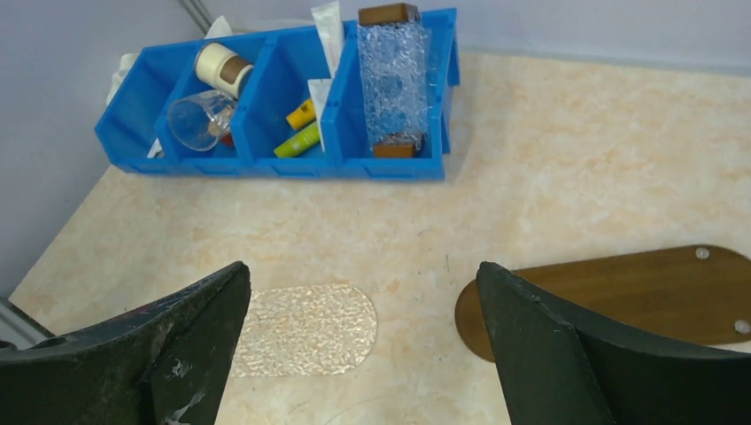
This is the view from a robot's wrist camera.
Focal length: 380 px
What direction, left or right, puts the gripper in line with the wooden stand at (674, 291)?
=> right
Robot self-check: advance 5 cm in gripper direction; still short of the wooden stand at (674, 291)? Reply YES or NO.
=> YES
